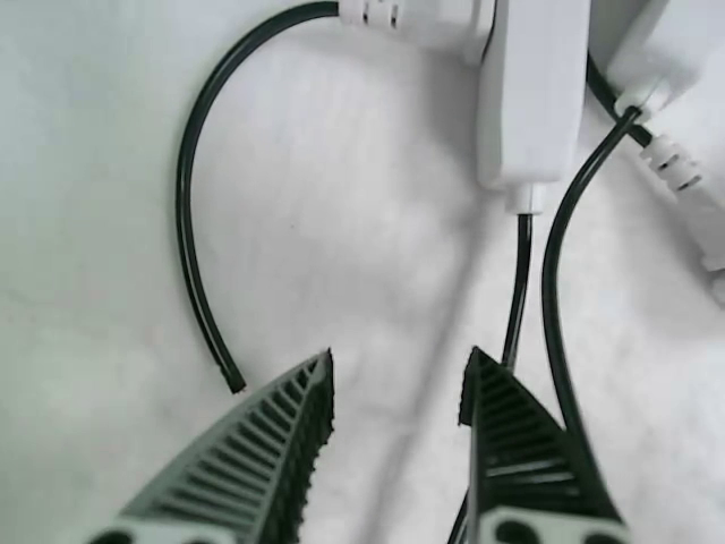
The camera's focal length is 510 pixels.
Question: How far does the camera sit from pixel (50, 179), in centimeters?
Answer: 15.6 cm.

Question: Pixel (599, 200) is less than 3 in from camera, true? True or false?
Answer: False.

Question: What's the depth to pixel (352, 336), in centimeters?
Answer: 15.4 cm.

